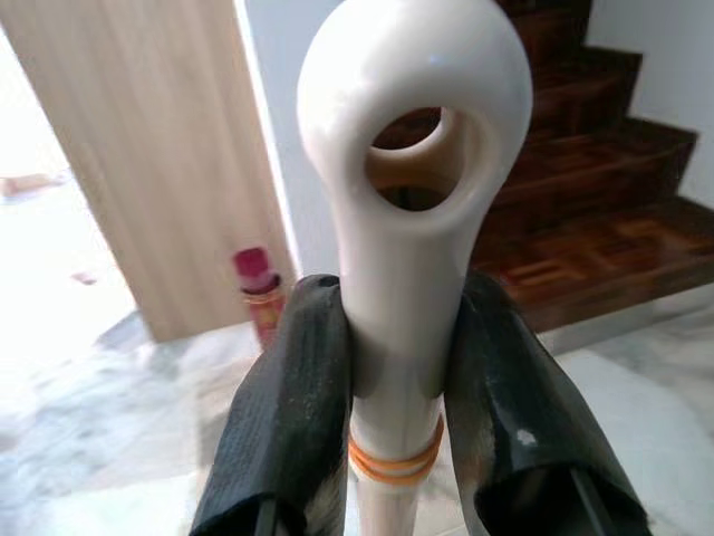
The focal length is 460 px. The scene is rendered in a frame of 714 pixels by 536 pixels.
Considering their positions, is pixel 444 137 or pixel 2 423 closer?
pixel 444 137

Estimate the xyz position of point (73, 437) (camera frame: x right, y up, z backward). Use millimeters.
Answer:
(-663, -395, -1038)

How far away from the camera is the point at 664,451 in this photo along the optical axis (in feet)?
2.759

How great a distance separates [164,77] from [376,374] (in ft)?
3.358

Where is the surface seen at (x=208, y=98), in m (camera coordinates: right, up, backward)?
(-0.327, 0.357, -0.968)

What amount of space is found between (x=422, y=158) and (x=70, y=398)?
1.359 metres

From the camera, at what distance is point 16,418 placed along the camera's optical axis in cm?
111.3

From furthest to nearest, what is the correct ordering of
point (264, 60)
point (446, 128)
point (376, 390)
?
point (264, 60) > point (376, 390) > point (446, 128)

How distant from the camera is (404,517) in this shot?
0.122m

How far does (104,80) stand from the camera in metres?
0.913

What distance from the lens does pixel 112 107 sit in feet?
3.081

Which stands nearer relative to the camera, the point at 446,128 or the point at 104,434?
the point at 446,128

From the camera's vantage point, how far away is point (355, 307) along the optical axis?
7.6 cm

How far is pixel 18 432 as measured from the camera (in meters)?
1.073

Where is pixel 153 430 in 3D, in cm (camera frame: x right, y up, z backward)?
(-47.1, -37.4, -102.4)

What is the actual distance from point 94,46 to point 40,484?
0.899m

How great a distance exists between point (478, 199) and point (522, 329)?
22 millimetres

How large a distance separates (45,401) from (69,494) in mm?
336

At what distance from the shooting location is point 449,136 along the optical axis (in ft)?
0.206

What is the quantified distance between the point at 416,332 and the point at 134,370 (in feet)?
4.313

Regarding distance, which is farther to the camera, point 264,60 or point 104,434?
point 104,434

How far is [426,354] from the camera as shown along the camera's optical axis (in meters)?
0.079

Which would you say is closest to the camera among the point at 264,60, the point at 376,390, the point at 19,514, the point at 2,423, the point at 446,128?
the point at 446,128
